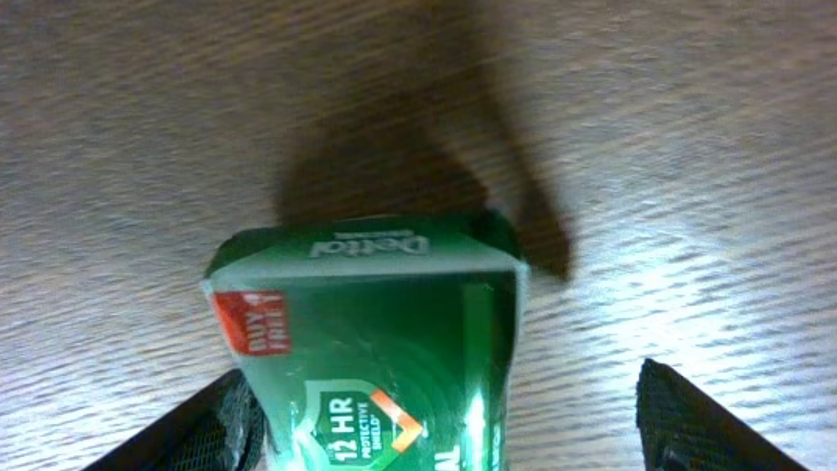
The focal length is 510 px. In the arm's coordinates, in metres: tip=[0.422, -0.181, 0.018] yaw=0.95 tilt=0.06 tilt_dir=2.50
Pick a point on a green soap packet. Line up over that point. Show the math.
Green soap packet: at (367, 306)
Going straight down, the gripper lands at: (426, 398)
Error right in the image ≈ -0.010 m
Error up in the image ≈ 0.024 m
Image right, in the arm's axes = (cos(yaw), sin(yaw)) = (cos(0.95), sin(0.95)) = (0.582, 0.813)
Image up, in the arm's axes = (-sin(yaw), cos(yaw)) = (-0.813, 0.582)
Move = error right · image right + error up · image up = -0.010 · (0.582, 0.813) + 0.024 · (-0.813, 0.582) = (-0.025, 0.006) m
Goal = tip + move = (0.422, -0.181) + (-0.025, 0.006) = (0.397, -0.175) m
Length of the move = √((-0.025)² + 0.006²) = 0.026 m
Lined up before moving (within 0.02 m)? 0.026 ≥ 0.02, so no
